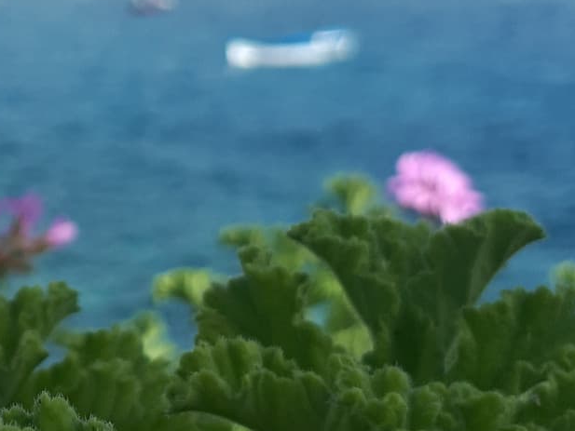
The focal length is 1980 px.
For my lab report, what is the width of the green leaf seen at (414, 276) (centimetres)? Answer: 4.5 centimetres
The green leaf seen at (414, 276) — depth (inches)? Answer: 16.8 inches
